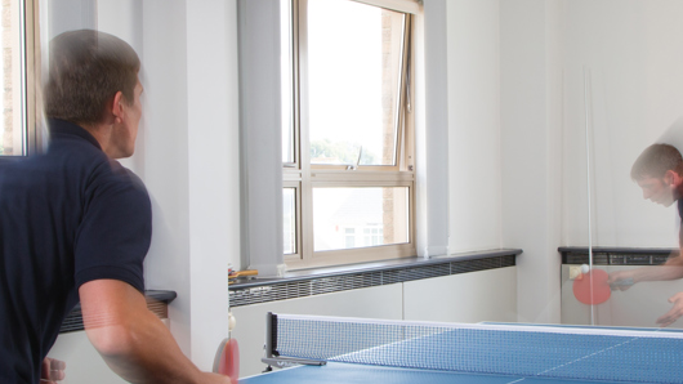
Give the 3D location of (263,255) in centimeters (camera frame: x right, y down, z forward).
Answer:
(-36, 29, 493)

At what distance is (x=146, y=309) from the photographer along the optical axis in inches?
67.9

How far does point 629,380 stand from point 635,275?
333cm

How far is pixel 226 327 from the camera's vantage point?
4.38 m

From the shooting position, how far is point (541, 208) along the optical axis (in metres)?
7.21

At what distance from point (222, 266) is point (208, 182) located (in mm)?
357

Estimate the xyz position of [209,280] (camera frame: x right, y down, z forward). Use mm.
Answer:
(-530, 354, 4285)

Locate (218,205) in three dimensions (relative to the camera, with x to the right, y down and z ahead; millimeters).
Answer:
(-500, 55, 4336)

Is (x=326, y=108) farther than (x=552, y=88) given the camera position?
No

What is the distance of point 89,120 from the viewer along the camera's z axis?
1.88 meters

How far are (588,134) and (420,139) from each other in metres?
1.17

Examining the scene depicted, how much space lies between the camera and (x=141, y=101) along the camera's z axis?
204 cm

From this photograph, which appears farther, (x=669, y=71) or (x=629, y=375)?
(x=669, y=71)

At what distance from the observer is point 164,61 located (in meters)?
4.24

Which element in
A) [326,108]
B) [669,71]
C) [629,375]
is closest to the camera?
[629,375]

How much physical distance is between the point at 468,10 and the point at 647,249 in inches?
76.9

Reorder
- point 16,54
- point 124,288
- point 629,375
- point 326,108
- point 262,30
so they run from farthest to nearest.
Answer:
1. point 326,108
2. point 262,30
3. point 16,54
4. point 629,375
5. point 124,288

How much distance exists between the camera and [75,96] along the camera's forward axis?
187cm

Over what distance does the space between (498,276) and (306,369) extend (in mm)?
3998

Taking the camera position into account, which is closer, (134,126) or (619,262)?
(134,126)

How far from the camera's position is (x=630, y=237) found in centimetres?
724

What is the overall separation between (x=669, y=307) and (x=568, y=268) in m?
0.70

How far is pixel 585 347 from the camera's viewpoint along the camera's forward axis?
3.48 m
